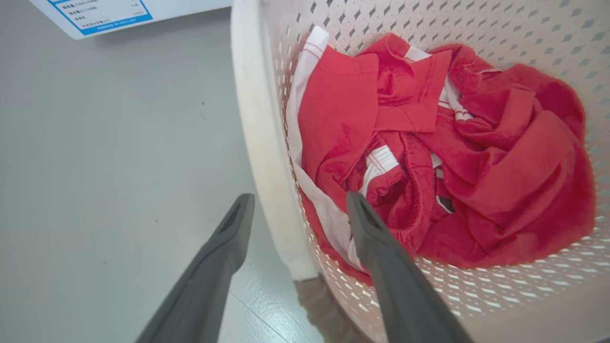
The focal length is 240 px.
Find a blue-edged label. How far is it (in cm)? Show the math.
Pixel: (96, 15)
Edge pixels: (65, 17), (151, 17)
Span in pixels = 151 - 65 = 86 px
Real span ≈ 6.9 cm
Distance from the camera = focal length * real span / span in pixels = 240 * 6.9 / 86 = 19.3 cm
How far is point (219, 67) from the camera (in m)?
0.226
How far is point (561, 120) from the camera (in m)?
0.174
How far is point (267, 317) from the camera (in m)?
0.180
